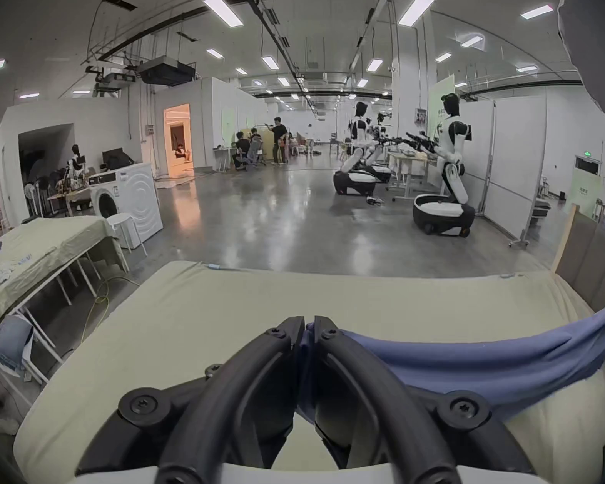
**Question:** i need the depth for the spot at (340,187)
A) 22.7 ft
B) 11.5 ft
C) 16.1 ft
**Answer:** B)

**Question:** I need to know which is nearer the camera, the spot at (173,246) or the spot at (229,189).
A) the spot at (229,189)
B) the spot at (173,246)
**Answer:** B)

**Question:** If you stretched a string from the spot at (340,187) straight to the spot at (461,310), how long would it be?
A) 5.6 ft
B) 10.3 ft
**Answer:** B)

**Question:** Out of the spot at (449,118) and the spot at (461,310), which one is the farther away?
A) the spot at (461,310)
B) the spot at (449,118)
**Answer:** B)

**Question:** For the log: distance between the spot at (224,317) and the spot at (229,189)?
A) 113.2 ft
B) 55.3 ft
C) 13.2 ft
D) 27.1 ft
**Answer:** C)

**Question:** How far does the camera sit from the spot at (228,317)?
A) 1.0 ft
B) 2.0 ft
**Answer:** B)

